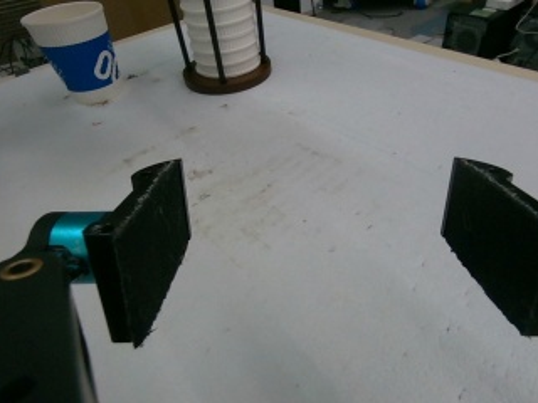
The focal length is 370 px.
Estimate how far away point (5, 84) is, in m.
0.484
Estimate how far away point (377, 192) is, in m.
0.271
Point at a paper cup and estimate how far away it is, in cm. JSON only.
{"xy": [66, 27], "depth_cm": 36.4}
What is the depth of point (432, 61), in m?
0.431
